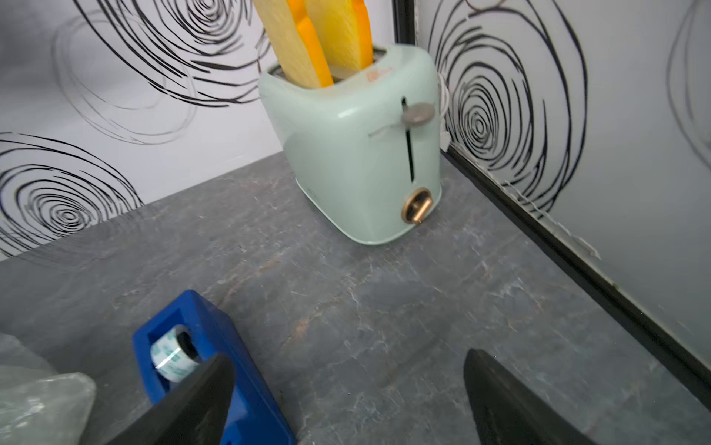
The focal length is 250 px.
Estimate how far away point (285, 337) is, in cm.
25.3
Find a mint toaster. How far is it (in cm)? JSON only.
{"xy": [358, 154], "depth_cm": 20.3}
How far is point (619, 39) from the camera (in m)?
0.179
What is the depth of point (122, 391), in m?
0.259
